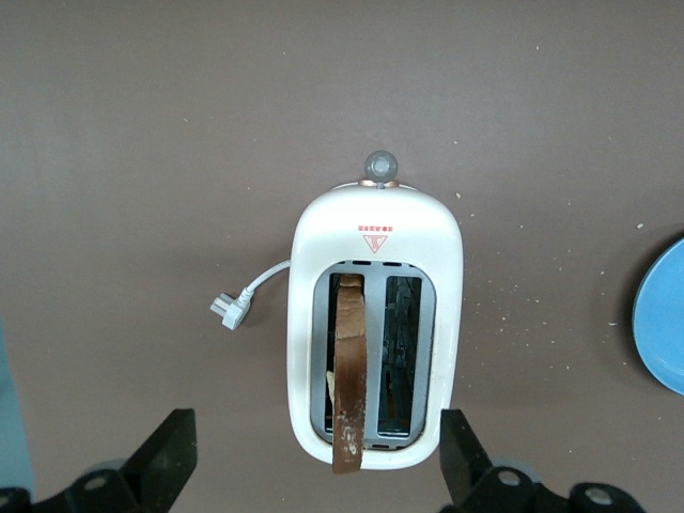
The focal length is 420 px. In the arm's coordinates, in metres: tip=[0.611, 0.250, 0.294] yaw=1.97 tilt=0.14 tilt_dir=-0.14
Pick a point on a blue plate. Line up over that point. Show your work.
Blue plate: at (658, 305)
Spot straight below the gripper: (339, 330)
Offset right in the image ≈ 0.327 m
Offset up in the image ≈ -0.050 m (measured parallel to the ground, though from here the point appears above the landing spot)
Image right, in the arm's axes = (cos(yaw), sin(yaw)) = (cos(1.97), sin(1.97)) = (-0.389, 0.921)
Image up, in the arm's axes = (-sin(yaw), cos(yaw)) = (-0.921, -0.389)
Move = offset right * image right + offset up * image up = 0.327 * (-0.389, 0.921) + (-0.050) * (-0.921, -0.389) = (-0.081, 0.321) m
Target = tip + move = (0.611, 0.250) + (-0.081, 0.321) = (0.530, 0.571) m
Distance to move = sqrt((-0.081)^2 + 0.321^2) = 0.331 m
Already lined up (within 0.02 m)? 0.331 >= 0.02, so no
